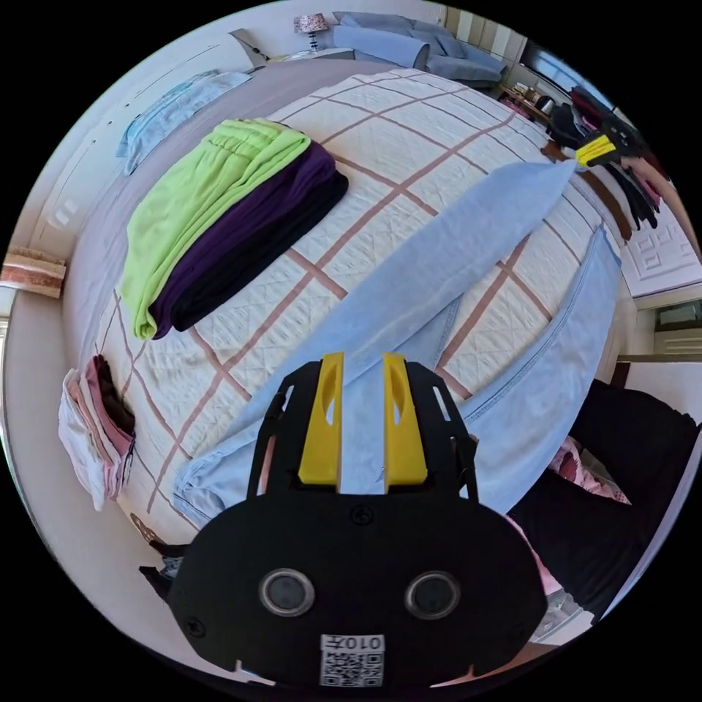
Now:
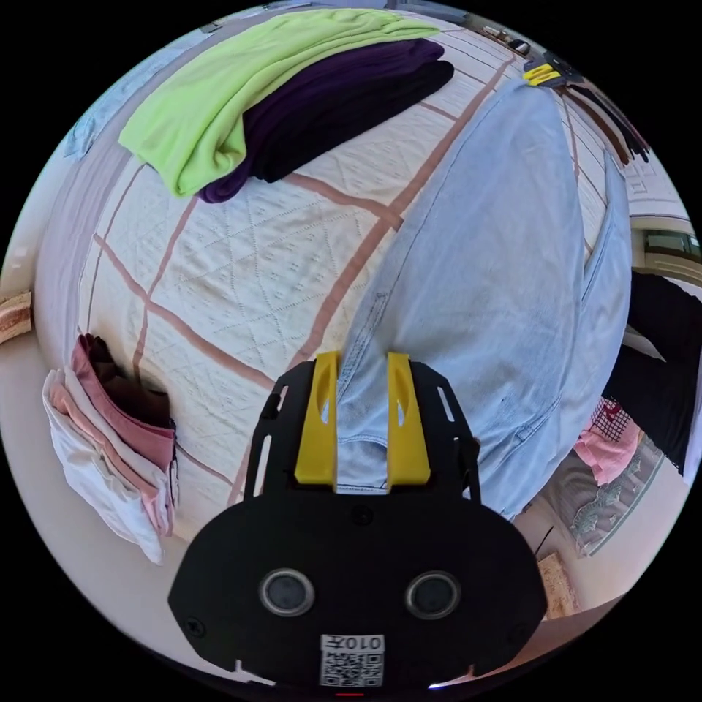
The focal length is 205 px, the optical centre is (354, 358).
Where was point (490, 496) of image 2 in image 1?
hidden
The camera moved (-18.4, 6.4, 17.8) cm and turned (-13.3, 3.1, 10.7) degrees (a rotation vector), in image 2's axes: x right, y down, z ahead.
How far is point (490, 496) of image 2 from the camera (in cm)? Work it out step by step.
In image 1: hidden, so can't triangulate
Depth by eye ≈ 21.4 cm
